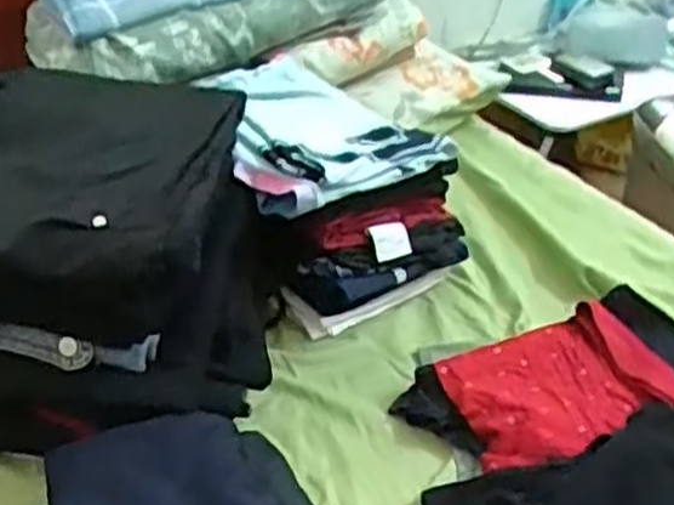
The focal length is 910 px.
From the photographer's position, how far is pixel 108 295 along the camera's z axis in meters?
0.73

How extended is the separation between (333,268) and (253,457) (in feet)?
0.77

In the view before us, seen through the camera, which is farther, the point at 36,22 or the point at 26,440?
the point at 36,22

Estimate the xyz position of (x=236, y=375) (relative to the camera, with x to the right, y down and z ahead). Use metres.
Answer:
(-0.099, 0.121, 0.884)

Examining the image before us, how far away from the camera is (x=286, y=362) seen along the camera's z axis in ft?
3.14

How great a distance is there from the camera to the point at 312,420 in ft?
2.94

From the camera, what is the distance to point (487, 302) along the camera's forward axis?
1.03 m

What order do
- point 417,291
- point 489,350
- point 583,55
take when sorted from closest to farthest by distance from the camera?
point 489,350, point 417,291, point 583,55

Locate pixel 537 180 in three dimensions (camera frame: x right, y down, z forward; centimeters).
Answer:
(25.3, -9.0, 118.6)

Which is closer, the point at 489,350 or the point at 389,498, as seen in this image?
the point at 389,498

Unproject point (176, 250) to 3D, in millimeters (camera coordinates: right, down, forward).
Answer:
(-127, -2, 710)

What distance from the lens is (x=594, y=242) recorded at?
115.5 cm

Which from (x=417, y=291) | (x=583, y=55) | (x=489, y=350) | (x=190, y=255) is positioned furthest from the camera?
(x=583, y=55)

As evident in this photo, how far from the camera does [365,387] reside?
3.064 ft

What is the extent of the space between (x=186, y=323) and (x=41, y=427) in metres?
0.21

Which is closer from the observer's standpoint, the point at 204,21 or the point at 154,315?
the point at 154,315

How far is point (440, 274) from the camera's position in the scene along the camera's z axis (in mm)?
1035

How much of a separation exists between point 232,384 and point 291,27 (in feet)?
1.67

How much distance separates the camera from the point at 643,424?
0.77m

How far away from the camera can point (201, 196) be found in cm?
75.5

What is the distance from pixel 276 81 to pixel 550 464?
541 mm

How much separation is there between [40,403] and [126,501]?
5.89 inches

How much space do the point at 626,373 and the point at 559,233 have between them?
0.30 metres
